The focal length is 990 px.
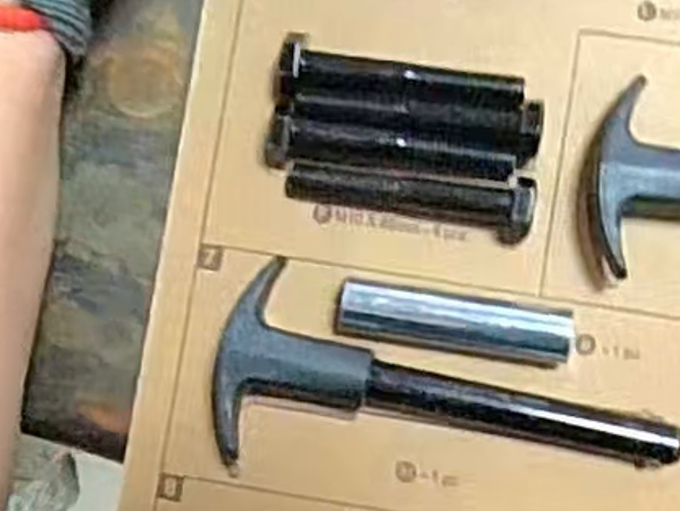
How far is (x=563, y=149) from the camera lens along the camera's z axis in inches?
11.30

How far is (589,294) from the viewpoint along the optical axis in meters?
0.28

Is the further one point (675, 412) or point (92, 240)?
point (92, 240)

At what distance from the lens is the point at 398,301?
0.28 metres

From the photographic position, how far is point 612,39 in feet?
0.94

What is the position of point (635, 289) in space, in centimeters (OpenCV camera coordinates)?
(8.5, 1.0, 28.2)

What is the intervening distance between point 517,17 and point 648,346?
0.10m

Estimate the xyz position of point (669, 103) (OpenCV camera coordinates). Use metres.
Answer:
(0.096, -0.044, 0.283)

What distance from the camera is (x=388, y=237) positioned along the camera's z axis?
0.961 feet

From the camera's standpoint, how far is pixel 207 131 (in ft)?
0.99

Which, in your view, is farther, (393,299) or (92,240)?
(92,240)

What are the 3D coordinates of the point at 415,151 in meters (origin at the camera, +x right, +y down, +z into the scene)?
(0.021, -0.030, 0.283)

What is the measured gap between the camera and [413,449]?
288mm

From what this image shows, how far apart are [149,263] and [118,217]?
0.056ft

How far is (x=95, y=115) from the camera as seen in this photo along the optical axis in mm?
310

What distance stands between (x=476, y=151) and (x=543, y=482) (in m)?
0.10

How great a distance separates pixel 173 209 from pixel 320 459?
86 millimetres

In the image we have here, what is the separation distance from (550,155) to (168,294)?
0.392 ft

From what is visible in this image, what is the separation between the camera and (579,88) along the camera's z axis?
28.7 cm

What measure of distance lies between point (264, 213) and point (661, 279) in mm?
117
